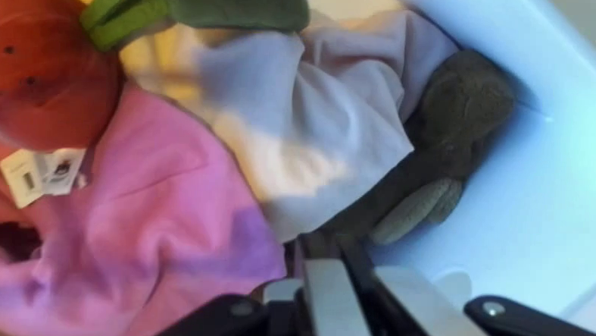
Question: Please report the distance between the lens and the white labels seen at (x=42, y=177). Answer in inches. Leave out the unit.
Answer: 11.3

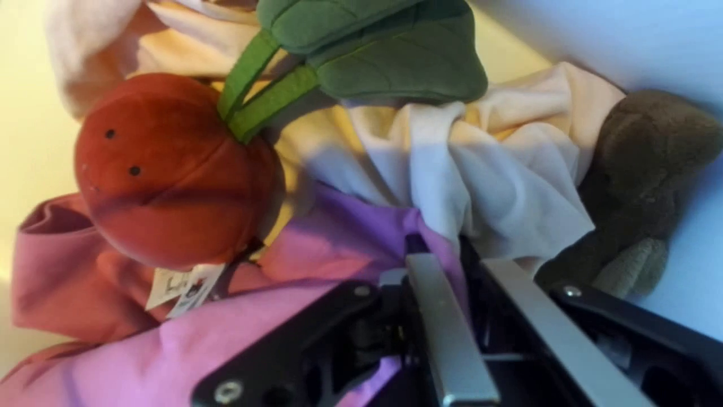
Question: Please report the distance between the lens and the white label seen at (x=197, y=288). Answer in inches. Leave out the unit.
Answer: 7.0

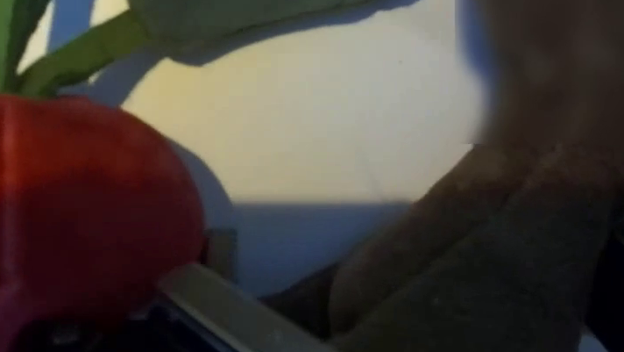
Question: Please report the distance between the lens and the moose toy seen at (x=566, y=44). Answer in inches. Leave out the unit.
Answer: 5.3

